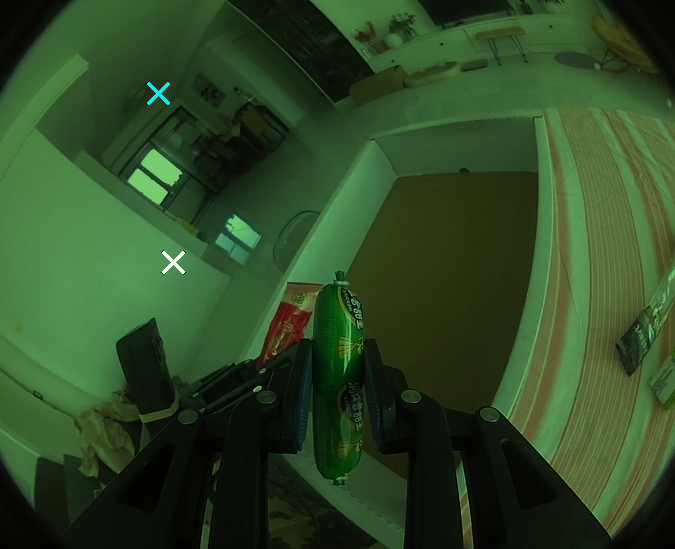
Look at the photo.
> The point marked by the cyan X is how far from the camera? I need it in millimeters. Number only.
3168
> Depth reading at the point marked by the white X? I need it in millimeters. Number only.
1594
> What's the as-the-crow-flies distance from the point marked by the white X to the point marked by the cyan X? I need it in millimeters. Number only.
4389
